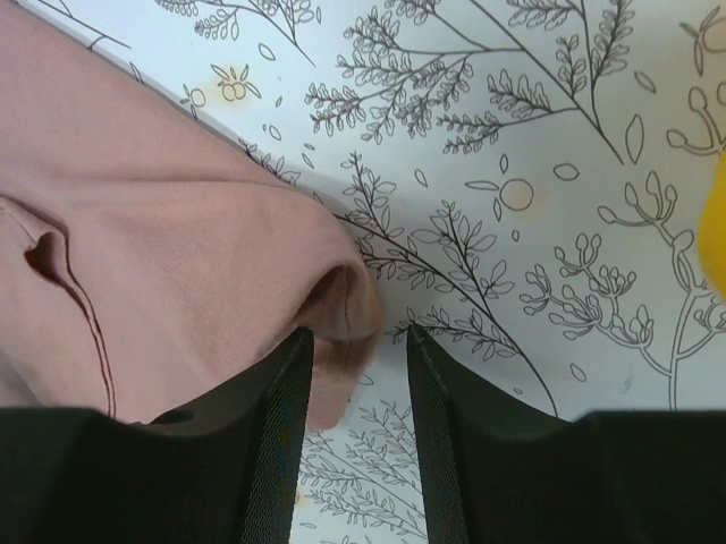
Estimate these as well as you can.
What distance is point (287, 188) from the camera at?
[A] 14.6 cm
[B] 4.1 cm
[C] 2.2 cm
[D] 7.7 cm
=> [A]
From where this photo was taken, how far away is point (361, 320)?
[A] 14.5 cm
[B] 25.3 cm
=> [A]
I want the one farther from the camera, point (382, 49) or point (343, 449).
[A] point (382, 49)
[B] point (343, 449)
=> [B]
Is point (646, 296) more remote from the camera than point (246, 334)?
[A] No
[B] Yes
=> [A]
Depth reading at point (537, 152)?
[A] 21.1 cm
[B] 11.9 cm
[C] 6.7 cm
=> [B]
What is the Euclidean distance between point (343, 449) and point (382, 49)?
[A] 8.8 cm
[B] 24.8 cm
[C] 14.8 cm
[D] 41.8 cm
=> [C]
